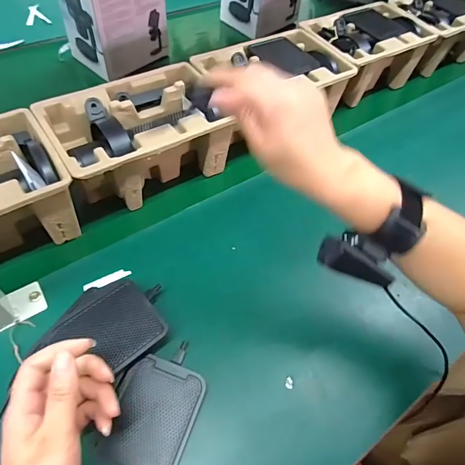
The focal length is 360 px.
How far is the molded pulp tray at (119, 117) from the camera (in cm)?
49.9
